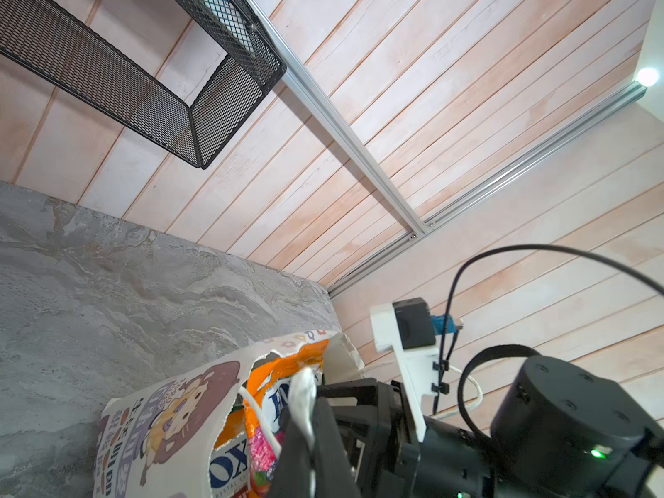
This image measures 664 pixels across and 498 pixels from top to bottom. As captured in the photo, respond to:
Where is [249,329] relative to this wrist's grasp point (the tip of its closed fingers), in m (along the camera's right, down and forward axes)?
(-0.169, 0.106, 0.474)

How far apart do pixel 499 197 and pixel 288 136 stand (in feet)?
2.13

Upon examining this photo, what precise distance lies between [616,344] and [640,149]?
430mm

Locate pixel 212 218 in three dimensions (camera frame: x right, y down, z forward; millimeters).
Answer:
(-243, -58, 547)

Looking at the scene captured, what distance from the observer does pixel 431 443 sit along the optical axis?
20.4 centimetres

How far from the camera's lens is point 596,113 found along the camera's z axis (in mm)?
752

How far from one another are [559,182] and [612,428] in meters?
0.79

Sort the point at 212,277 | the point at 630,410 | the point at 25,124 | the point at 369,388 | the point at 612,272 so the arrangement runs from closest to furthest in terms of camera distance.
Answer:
the point at 630,410
the point at 369,388
the point at 25,124
the point at 212,277
the point at 612,272

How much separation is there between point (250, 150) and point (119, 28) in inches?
8.51

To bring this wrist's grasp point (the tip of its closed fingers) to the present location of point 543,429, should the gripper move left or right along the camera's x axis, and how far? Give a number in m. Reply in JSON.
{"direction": "right", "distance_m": 0.131}

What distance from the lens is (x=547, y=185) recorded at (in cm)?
78.7

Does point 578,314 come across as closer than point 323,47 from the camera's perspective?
No

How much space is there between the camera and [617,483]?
0.503 feet

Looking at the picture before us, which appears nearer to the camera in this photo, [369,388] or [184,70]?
[369,388]

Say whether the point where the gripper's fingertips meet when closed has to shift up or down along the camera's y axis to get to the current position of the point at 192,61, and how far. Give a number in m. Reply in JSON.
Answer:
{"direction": "up", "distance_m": 0.273}

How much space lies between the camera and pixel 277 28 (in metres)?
0.36

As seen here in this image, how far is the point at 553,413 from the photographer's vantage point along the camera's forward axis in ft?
0.55

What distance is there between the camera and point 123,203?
441mm

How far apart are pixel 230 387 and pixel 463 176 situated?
0.79 meters

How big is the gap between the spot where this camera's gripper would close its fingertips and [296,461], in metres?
0.03

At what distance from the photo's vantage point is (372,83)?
48.1 cm

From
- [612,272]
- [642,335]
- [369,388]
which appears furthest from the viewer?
[612,272]

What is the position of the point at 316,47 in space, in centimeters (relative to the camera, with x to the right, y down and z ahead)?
(-2.5, -26.9, 40.3)

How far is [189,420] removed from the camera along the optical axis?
18.5 cm

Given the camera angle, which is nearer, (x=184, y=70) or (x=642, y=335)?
(x=184, y=70)

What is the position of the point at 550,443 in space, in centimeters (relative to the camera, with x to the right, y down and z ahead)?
(12.6, 10.6, 16.9)

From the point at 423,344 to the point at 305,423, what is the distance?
0.487ft
